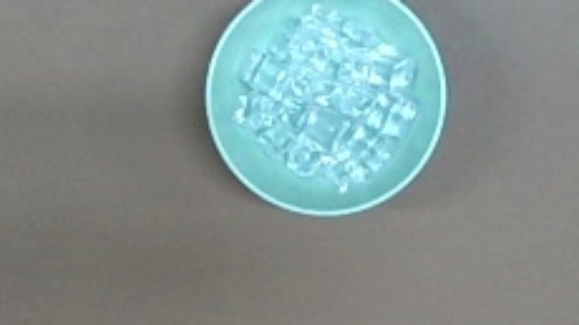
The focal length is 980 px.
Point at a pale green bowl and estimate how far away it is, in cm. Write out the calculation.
Position in the image: (227, 139)
Opposite edges: (205, 96), (446, 96)
Size in pixels = 446 - 205 = 241 px
Physical size: about 14.0 cm
Distance from the camera = focal length * physical size / size in pixels = 980 * 14.0 / 241 = 56.9 cm
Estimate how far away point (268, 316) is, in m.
0.61
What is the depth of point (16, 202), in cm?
60.7
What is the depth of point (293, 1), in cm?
56.3
